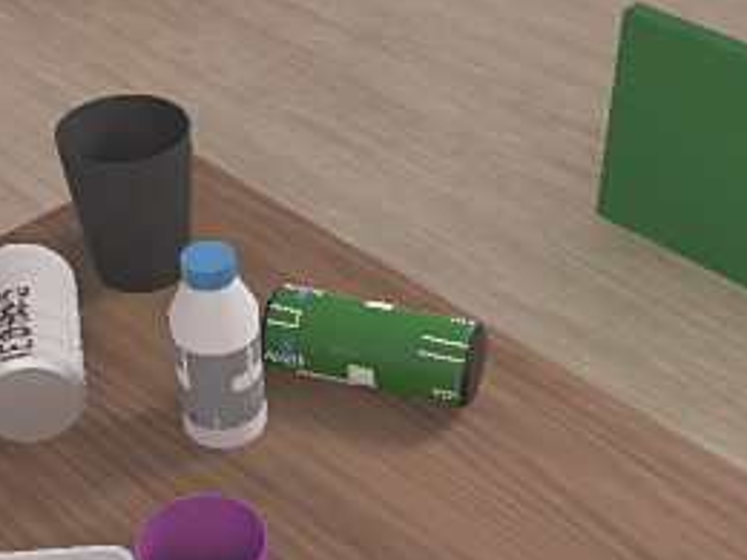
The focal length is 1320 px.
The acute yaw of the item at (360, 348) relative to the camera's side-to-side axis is 18°.
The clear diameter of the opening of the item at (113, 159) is 3 inches.
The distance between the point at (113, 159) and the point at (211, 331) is 9 inches.
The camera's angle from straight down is 53°.
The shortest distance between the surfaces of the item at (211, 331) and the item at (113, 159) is 4 inches.
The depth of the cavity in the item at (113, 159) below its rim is 4 inches.
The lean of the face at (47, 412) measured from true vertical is 0°.
